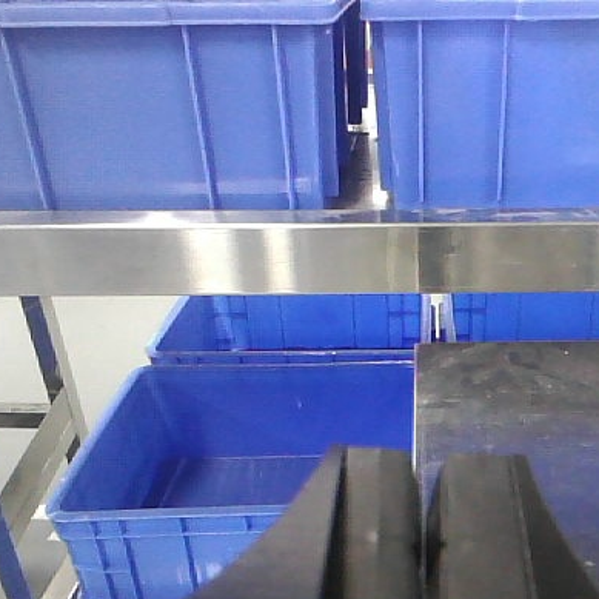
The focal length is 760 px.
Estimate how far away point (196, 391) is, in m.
1.144
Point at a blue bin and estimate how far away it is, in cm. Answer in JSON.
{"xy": [193, 465], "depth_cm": 117.8}
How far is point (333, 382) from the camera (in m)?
1.136
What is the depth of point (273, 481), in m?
1.140
